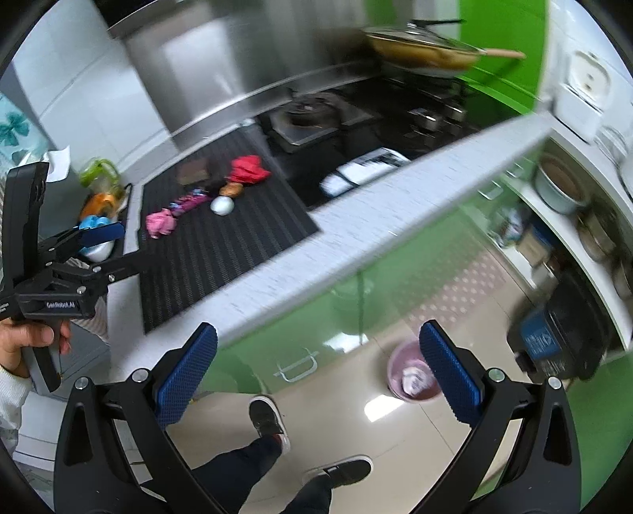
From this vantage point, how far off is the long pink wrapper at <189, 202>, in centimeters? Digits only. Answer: 38
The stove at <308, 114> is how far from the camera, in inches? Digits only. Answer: 17
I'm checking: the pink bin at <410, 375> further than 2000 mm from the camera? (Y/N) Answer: N
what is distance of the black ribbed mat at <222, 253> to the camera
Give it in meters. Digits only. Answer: 0.33
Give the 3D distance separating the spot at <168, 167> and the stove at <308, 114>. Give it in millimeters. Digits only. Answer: 386
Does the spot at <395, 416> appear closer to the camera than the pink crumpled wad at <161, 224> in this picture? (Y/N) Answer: N
